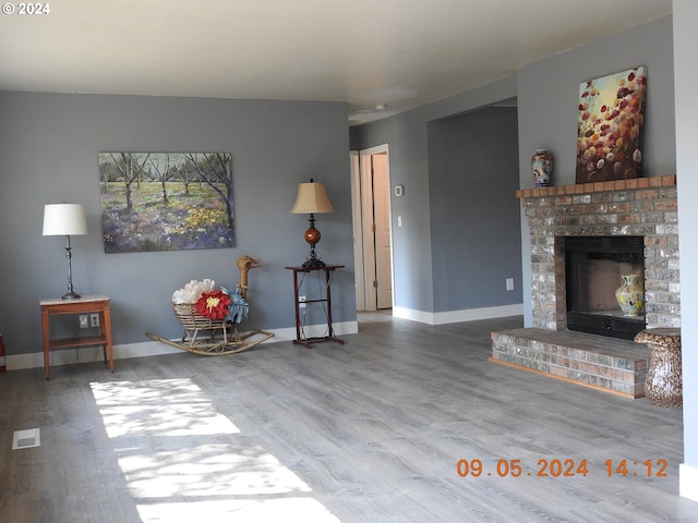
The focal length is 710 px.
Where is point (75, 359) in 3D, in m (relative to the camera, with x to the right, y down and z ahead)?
(-2.37, 0.85, 6.16)

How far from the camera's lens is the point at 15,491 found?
10.1 ft

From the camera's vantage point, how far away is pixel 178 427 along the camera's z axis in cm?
400

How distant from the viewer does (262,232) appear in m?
6.83

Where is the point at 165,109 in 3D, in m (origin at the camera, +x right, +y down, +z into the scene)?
(-1.66, -1.38, 6.42)

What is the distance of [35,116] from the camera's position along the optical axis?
235 inches

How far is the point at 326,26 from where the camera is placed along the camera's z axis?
438cm

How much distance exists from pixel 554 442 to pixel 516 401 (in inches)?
32.1

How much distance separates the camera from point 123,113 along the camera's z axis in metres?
6.26

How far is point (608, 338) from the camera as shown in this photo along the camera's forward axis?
5.00 meters

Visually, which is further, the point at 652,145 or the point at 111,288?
the point at 111,288

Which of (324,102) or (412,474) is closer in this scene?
(412,474)

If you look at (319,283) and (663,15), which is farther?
(319,283)

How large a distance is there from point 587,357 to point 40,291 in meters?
4.39

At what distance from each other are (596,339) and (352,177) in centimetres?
459

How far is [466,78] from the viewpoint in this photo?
245 inches

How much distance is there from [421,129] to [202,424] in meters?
4.57

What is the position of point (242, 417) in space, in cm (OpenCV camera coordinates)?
(-62, 92, 415)

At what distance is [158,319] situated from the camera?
21.1 feet

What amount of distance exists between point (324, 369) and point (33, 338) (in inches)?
99.6

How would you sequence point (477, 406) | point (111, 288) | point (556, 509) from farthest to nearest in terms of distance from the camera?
point (111, 288)
point (477, 406)
point (556, 509)

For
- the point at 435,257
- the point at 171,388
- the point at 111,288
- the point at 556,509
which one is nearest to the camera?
the point at 556,509

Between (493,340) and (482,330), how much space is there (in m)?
1.57
